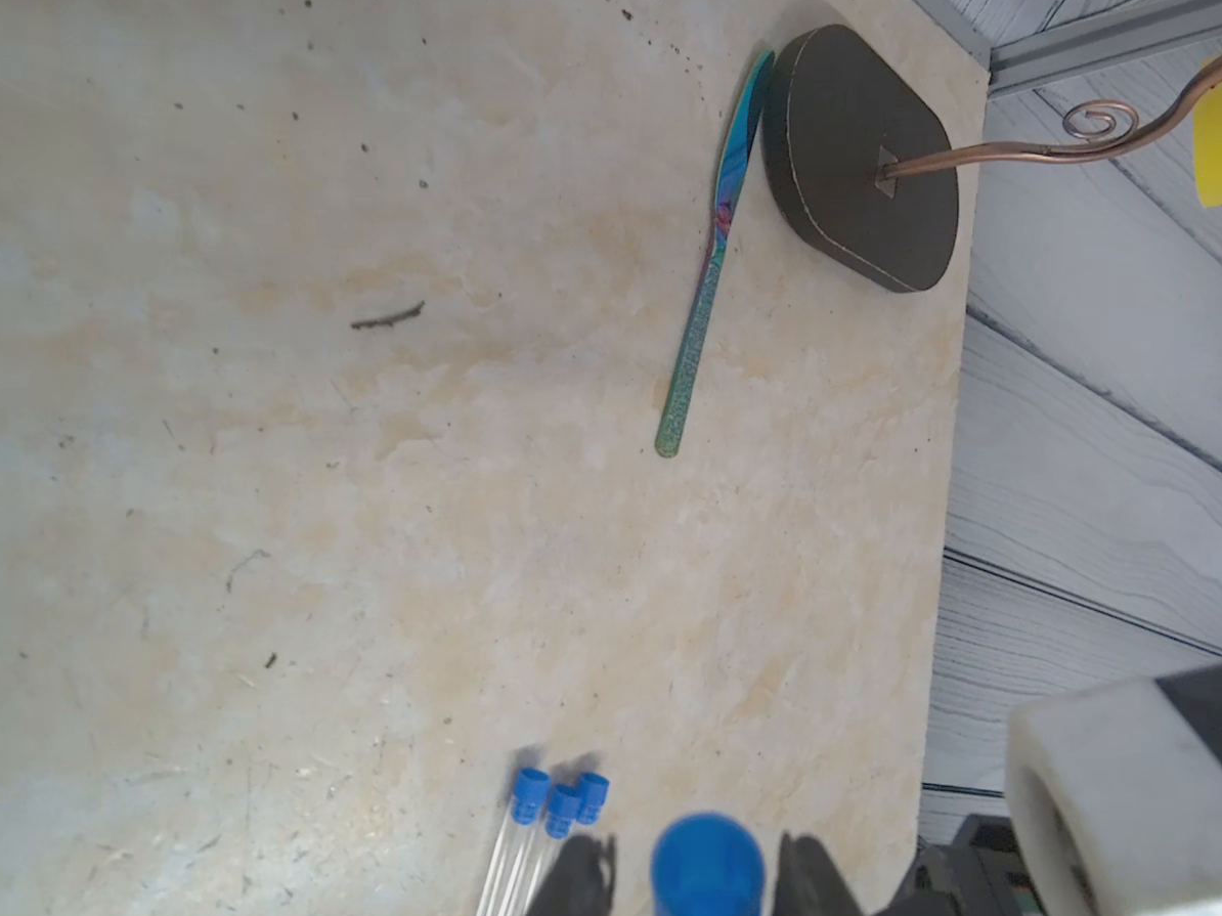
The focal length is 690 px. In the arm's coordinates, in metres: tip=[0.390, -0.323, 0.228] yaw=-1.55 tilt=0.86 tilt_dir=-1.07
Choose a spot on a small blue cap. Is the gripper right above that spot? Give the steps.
Small blue cap: pixel (530, 786)
Spot straight below the gripper: (247, 577)
Error right in the image ≈ 0.108 m
Error up in the image ≈ -0.113 m
Image right, in the arm's axes = (cos(yaw), sin(yaw)) = (cos(-1.55), sin(-1.55)) = (0.021, -1.000)
Image up, in the arm's axes = (-sin(yaw), cos(yaw)) = (1.000, 0.021)
Move = error right × image right + error up × image up = 0.108 × (0.021, -1.000) + (-0.113) × (1.000, 0.021) = (-0.111, -0.110) m
New position = tip + move = (0.390, -0.323) + (-0.111, -0.110) = (0.279, -0.433) m
Distance to move = √((-0.111)² + (-0.110)²) = 0.156 m
Lined up (within 0.02 m)? 0.156 ≥ 0.02, so no
